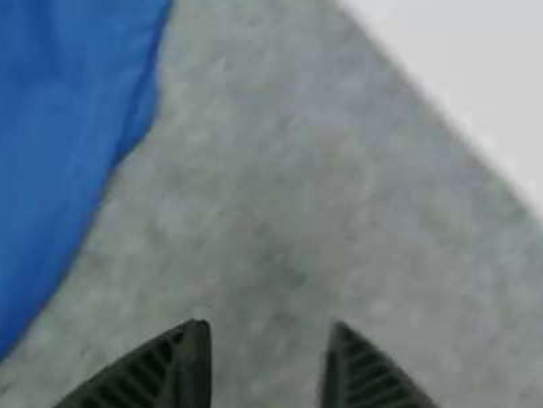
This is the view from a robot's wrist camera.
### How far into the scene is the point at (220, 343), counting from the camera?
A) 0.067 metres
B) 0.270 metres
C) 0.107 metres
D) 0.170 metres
B)

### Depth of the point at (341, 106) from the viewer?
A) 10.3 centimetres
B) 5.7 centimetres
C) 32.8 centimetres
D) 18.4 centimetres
C)

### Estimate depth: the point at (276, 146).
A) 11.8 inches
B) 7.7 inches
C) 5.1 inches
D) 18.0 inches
A)

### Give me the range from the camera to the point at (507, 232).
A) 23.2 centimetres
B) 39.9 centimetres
B)

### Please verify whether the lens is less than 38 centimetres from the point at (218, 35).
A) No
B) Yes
B)

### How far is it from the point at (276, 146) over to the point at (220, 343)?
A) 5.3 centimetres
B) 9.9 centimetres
B)

